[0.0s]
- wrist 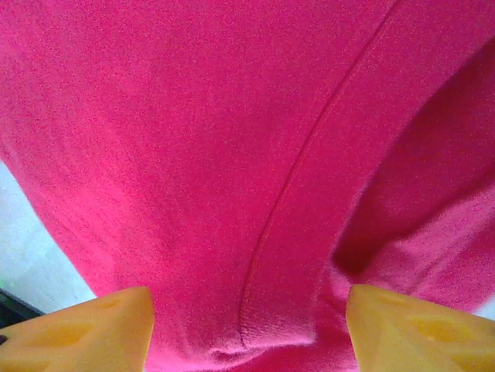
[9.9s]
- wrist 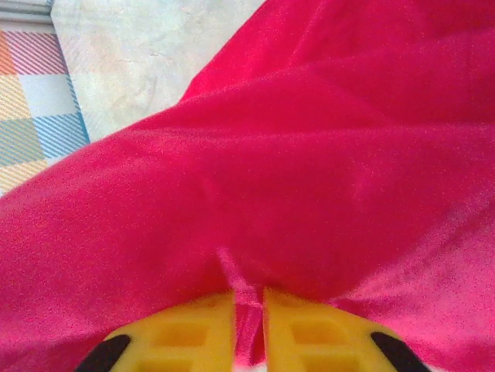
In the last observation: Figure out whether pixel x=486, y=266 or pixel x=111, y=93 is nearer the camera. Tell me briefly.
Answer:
Going with pixel x=486, y=266.
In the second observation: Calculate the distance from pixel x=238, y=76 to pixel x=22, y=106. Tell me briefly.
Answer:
Close to 57.6 cm.
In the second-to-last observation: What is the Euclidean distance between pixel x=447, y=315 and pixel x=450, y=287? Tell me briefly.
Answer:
Straight line: 4.6 cm.
